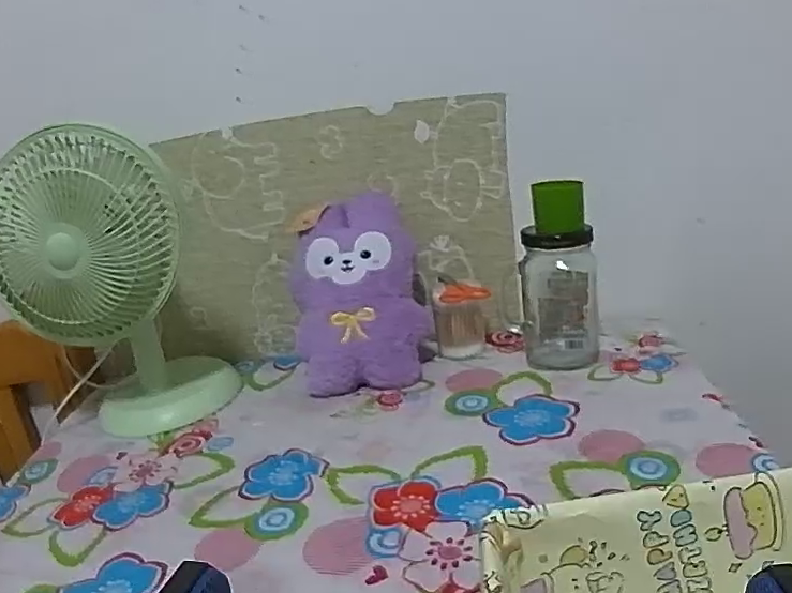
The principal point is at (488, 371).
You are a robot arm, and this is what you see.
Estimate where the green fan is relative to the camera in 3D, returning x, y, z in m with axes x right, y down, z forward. [-0.356, -0.153, 0.482]
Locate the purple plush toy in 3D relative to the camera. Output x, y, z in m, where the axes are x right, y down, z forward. [-0.135, -0.109, 0.649]
